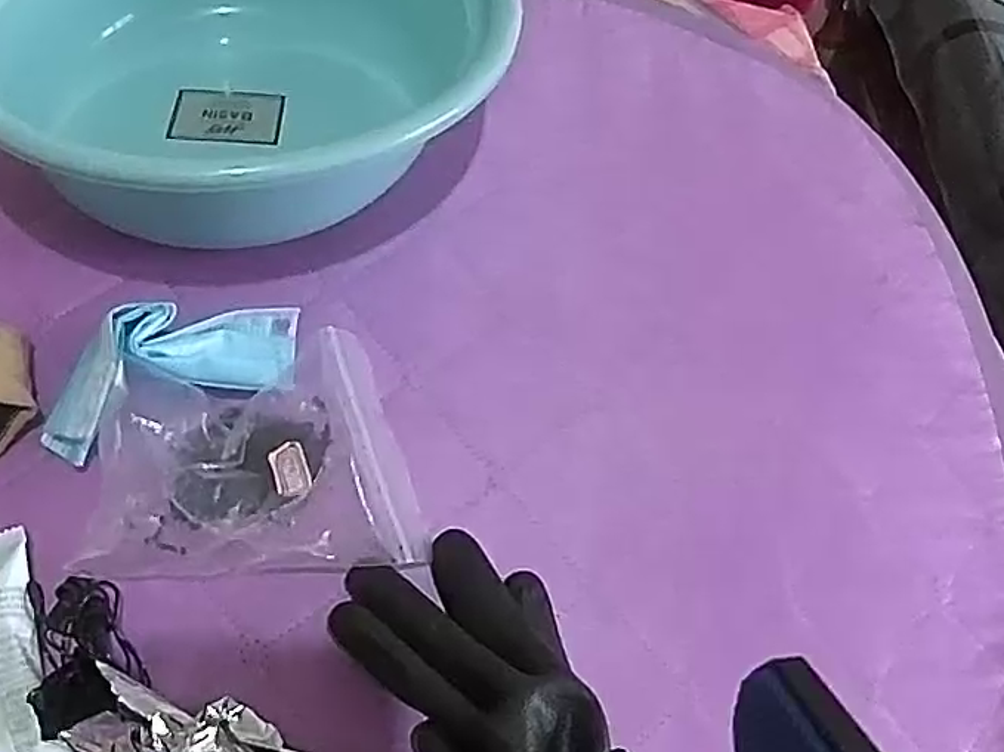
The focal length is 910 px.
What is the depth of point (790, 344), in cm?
40.5
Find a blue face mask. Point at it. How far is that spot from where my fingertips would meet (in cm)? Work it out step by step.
Where the fingertips would meet: at (375, 654), depth: about 12.9 cm
Blue face mask: at (240, 349), depth: about 36.7 cm
Forward = object depth - fingertip depth = 36.7 - 12.9 = 23.8 cm
Right of the fingertips: about -5.3 cm
Down from the fingertips: about -5.9 cm
Straight-line distance = sqrt(forward^2 + right^2 + down^2) = sqrt(23.8^2 + (-5.3)^2 + (-5.9)^2) = 25.1 cm
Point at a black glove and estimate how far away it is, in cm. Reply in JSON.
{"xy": [512, 736], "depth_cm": 27.9}
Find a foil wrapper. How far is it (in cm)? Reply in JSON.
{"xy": [224, 749], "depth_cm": 29.1}
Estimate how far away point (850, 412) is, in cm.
38.7
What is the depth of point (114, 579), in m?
0.337
